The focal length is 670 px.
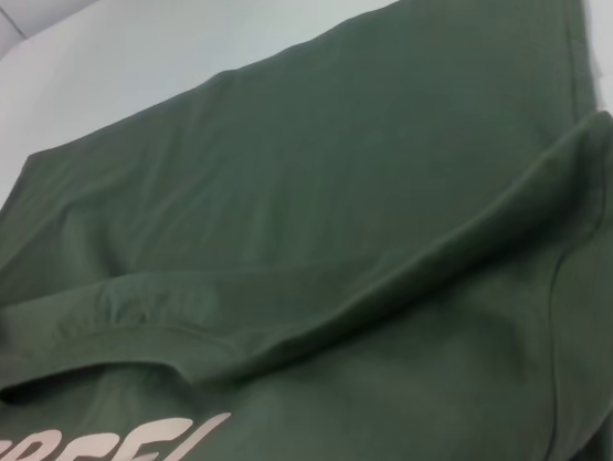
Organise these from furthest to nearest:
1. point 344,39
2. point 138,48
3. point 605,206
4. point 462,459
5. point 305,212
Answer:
point 138,48 → point 344,39 → point 305,212 → point 605,206 → point 462,459

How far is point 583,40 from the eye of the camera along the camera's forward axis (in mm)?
369

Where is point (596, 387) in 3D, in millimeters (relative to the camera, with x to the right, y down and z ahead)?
(99, 54, 231)

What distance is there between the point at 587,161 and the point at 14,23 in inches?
43.76

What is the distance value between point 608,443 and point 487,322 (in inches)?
2.51

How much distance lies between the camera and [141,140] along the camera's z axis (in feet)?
1.91

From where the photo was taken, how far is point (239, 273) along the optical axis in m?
0.37

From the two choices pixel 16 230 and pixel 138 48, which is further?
pixel 138 48

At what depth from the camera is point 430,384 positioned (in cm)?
25.8

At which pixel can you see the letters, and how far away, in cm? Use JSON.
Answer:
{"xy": [72, 451], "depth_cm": 33.6}

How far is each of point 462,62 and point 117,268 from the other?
0.840ft

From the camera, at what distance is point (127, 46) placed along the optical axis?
0.81 m

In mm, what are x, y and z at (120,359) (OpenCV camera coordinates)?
(-101, 70, 365)

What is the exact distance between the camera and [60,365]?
1.285 feet

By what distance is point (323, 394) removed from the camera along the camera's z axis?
27.9 cm

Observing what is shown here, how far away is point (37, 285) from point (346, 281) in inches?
10.57

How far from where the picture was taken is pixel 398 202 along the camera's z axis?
0.34m

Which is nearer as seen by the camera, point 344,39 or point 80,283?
point 80,283
